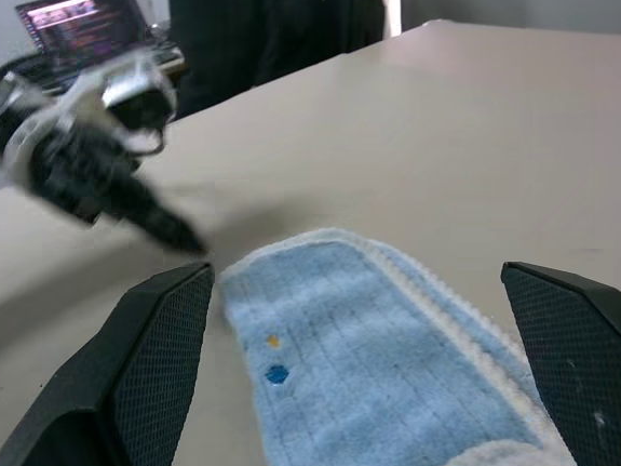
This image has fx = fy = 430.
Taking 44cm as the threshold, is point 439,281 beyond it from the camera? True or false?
false

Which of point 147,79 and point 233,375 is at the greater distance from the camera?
point 147,79

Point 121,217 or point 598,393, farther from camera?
point 121,217

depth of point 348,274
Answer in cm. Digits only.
27.0

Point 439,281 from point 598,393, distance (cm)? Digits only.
18.0

